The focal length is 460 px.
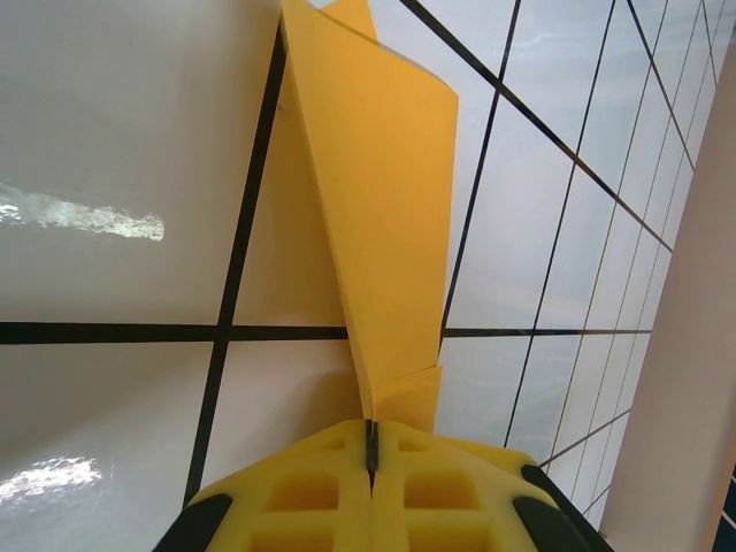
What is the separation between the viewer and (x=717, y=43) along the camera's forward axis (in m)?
0.48

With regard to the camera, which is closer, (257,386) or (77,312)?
(77,312)

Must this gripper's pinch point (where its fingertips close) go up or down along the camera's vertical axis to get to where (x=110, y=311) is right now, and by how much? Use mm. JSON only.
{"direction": "up", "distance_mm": 28}

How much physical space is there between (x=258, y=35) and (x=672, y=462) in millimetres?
718

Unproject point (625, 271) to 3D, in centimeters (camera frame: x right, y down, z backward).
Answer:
(22.4, -0.6, -39.0)

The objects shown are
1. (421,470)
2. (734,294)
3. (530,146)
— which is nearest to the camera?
(421,470)

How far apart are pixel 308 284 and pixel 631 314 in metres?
0.43

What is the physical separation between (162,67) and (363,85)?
54mm

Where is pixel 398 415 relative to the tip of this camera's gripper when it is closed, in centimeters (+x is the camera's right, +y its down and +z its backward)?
(1.0, 1.2, -5.9)

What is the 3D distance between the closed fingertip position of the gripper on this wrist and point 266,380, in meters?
0.04

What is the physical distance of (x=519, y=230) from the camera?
0.22 meters

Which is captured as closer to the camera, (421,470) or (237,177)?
(421,470)

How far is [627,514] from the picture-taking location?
62.2 centimetres

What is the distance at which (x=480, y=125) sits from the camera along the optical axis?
0.17 m

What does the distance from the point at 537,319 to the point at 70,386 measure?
23.4 cm

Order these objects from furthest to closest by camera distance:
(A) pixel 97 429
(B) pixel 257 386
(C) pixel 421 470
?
(B) pixel 257 386 → (A) pixel 97 429 → (C) pixel 421 470

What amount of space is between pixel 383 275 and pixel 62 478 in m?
0.10

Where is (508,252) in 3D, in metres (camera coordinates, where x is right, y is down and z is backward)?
(0.067, -0.012, -0.215)

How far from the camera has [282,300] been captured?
0.12 metres

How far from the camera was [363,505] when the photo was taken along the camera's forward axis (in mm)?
62

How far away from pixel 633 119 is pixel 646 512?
1.815 feet

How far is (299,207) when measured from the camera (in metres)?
0.12

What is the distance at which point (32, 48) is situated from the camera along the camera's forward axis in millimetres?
72

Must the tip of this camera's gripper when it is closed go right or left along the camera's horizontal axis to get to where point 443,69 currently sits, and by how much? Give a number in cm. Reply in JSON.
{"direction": "right", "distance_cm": 2.4}

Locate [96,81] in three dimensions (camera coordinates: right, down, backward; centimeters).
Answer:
(-4.8, -3.5, -7.9)

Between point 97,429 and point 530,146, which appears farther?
point 530,146

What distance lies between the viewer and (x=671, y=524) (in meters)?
0.59
